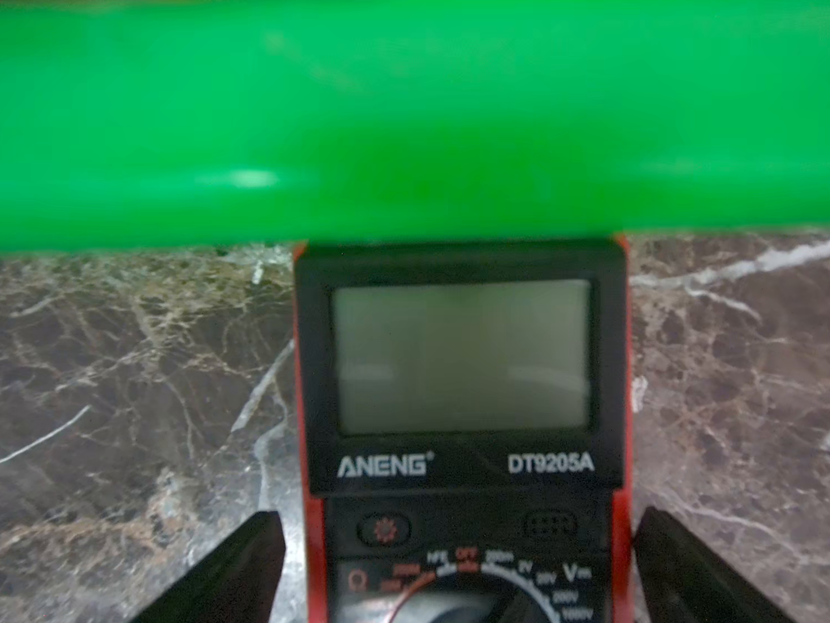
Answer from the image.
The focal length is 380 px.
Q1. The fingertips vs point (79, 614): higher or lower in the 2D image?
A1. Higher

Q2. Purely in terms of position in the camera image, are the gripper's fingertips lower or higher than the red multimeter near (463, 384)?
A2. Lower

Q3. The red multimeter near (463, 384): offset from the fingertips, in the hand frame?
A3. Right by 0.1 cm; up by 3.2 cm; forward by 1.5 cm

